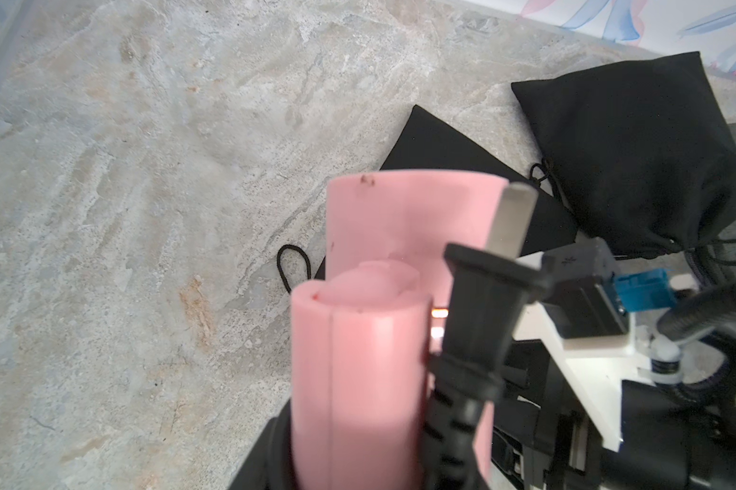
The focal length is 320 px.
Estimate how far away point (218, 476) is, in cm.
22.7
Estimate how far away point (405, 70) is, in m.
0.367
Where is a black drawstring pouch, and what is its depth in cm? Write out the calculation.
Location: (631, 132)
Edges: (603, 66), (677, 251)
Size in the image = sqrt((677 - 603)^2 + (251 - 66)^2) = 199 px
True size ≈ 19.2 cm
Distance from the camera = focal length * true size / size in the image = 320 * 19.2 / 199 = 30.9 cm
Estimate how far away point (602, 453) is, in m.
0.152
